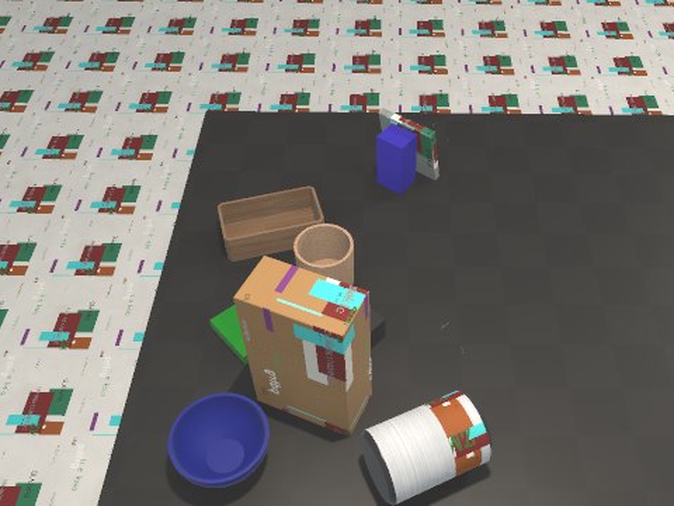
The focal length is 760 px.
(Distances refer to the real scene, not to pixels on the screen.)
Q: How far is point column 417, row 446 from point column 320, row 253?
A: 31 cm
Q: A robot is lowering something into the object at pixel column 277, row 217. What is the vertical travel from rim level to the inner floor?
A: 3 cm
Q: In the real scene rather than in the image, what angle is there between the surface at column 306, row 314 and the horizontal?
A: 1 degree
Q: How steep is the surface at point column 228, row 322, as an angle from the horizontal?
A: 0 degrees
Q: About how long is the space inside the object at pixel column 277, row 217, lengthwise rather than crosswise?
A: 12 cm
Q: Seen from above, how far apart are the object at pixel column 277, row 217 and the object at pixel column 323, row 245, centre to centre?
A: 11 cm
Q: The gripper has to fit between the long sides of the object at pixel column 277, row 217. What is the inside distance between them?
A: 6 cm
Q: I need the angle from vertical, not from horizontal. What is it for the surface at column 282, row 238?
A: 0 degrees
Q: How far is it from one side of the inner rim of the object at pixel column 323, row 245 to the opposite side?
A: 6 cm
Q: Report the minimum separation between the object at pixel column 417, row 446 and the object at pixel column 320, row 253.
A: 19 cm
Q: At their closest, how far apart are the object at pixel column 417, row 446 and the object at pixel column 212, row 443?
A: 9 cm
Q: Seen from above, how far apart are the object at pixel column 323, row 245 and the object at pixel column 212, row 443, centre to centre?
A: 25 cm
